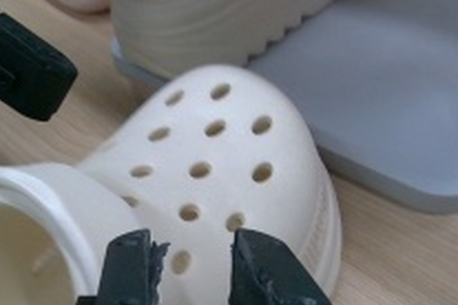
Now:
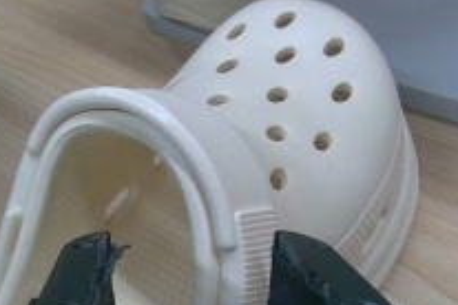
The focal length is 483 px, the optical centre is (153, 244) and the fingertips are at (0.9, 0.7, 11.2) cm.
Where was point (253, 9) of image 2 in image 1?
[193, 77]
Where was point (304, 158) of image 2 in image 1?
[212, 240]
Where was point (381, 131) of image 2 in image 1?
[296, 216]
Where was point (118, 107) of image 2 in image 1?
[20, 190]
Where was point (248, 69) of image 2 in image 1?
[178, 140]
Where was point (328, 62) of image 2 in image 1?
[254, 140]
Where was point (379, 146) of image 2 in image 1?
[291, 232]
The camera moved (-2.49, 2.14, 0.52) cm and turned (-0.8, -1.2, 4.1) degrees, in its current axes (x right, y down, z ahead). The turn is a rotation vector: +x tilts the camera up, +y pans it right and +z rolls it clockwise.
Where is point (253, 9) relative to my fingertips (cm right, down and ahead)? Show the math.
Same point in image 1: (193, 77)
Lens distortion: small
With the camera's turn undone = (193, 77) rotated by (0.8, 1.2, -4.1) degrees = (191, 66)
Parallax in x = 191 - 253 = -62 px
Pixels from centre = 191 - 153 = 38 px
Depth = (focal length × move right - pixels from centre × move ahead) / parallax = (483 × (-2.49) - 38 × 0.52) / (-62) = (-1202.67 - 19.76) / (-62) = -1222.43 / (-62) = 19.7 cm
Right of the camera = (x - centre x) × depth / focal length = (253 - 153) × 19.7 / 483 = 4.1 cm
Down from the camera = (y - centre y) × depth / focal length = (9 - 244) × 19.7 / 483 = -9.6 cm
From the fingertips = (right, down, depth) - fingertips = (4.1, -9.6, 19.7) - (0.9, 0.7, 11.2) = (3.2, -10.3, 8.5) cm
Would the fingertips close on that exact spot? no
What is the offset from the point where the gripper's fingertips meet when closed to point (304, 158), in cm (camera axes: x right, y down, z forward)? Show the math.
Same point in image 1: (212, 240)
Lens distortion: small
With the camera's turn undone = (212, 240) rotated by (0.8, 1.2, -4.1) degrees = (222, 229)
Parallax in x = 222 - 304 = -82 px
Pixels from centre = 222 - 153 = 69 px
Depth = (focal length × move right - pixels from centre × move ahead) / parallax = (483 × (-2.49) - 69 × 0.52) / (-82) = (-1202.67 - 35.88) / (-82) = -1238.55 / (-82) = 15.1 cm
Right of the camera = (x - centre x) × depth / focal length = (304 - 153) × 15.1 / 483 = 4.7 cm
Down from the camera = (y - centre y) × depth / focal length = (158 - 244) × 15.1 / 483 = -2.7 cm
From the fingertips = (right, down, depth) - fingertips = (4.7, -2.7, 15.1) - (0.9, 0.7, 11.2) = (3.8, -3.4, 3.9) cm
Would the fingertips close on that exact spot? no
